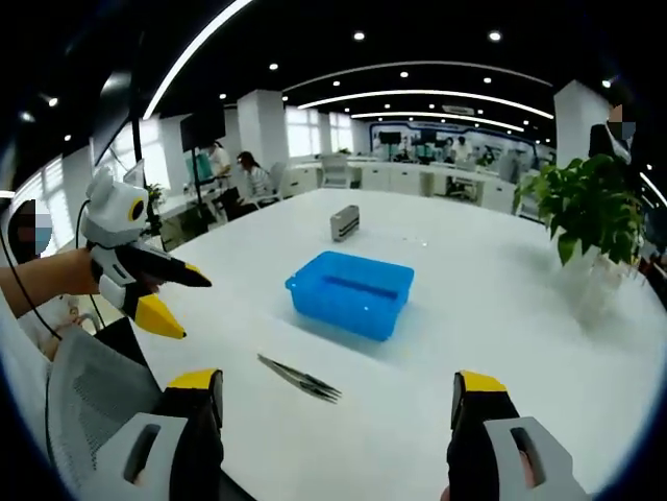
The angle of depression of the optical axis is 26 degrees.
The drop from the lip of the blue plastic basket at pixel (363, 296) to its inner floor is 4.9 centimetres.
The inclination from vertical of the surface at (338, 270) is 11 degrees.
